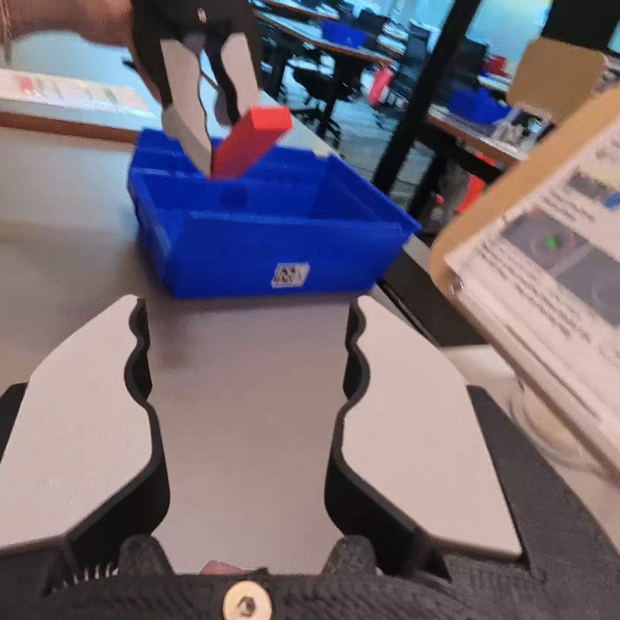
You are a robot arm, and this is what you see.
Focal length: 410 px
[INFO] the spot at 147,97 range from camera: 857 millimetres.
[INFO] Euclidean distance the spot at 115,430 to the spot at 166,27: 309 millimetres.
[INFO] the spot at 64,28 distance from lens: 299 millimetres.
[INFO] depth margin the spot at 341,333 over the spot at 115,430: 395 millimetres.
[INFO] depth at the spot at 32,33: 307 millimetres.
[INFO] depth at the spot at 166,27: 281 millimetres.
